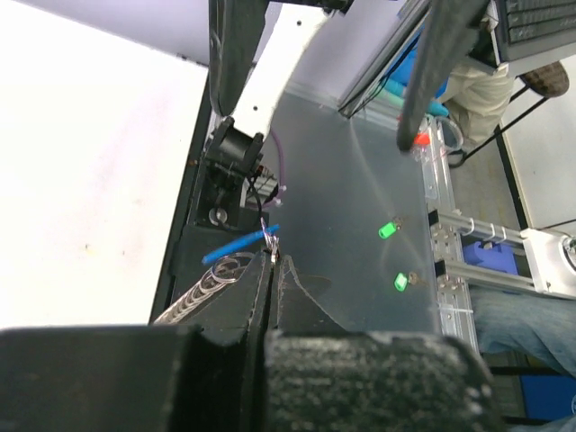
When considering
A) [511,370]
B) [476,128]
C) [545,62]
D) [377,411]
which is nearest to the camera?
[377,411]

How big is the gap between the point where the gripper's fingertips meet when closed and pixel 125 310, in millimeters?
419

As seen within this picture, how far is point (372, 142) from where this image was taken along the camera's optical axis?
81.8cm

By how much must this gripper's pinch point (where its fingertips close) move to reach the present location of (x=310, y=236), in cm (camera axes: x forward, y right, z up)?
(50.1, 5.1, -1.3)

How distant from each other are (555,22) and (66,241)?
831mm

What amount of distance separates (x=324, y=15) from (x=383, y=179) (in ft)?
1.373

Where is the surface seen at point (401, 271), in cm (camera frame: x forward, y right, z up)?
(69.8, 22.9, -10.1)

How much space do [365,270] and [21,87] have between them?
0.661 m

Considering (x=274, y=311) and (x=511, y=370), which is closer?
(x=274, y=311)

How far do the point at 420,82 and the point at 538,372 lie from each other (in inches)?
57.94

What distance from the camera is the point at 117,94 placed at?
0.621 metres

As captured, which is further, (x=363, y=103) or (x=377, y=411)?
(x=363, y=103)

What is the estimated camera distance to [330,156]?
75.1 centimetres

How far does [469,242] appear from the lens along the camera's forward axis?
80.8cm

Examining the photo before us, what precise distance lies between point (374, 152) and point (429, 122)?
0.767ft

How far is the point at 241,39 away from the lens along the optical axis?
14.2 cm

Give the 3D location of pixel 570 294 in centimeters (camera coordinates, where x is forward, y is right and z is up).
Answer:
(78.5, 63.8, -16.8)

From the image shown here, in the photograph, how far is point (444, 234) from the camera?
0.780 meters

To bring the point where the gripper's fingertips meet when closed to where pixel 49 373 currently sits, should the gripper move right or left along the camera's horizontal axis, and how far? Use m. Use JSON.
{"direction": "left", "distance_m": 0.016}

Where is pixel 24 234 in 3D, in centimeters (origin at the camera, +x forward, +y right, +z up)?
(48.1, -36.0, -2.0)

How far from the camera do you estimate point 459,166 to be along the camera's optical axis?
2206 mm

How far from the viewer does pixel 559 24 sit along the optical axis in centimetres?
57.6

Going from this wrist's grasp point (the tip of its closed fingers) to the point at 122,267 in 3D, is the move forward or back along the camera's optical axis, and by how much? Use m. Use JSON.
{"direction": "forward", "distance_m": 0.362}

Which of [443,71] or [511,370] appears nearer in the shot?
[443,71]

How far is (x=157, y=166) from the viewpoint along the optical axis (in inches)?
23.45

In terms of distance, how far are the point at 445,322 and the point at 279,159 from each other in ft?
1.497

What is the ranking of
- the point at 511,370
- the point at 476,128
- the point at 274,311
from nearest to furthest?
the point at 274,311 → the point at 511,370 → the point at 476,128
